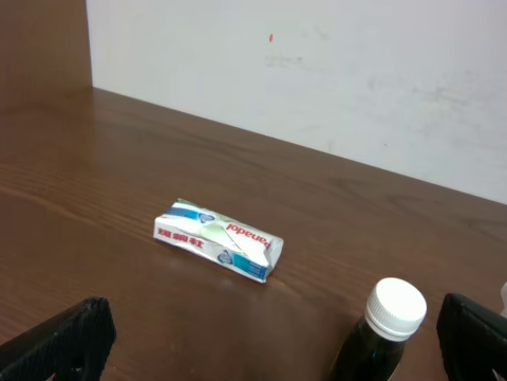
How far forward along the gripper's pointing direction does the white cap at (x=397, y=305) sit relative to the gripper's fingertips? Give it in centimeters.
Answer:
6.7cm from the fingertips.
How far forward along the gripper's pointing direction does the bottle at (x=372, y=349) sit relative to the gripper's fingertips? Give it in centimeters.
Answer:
6.2cm from the fingertips.
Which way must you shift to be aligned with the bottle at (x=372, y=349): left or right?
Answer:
right
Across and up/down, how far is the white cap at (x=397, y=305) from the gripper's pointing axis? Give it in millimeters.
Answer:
Go 70mm to the right and 63mm down.
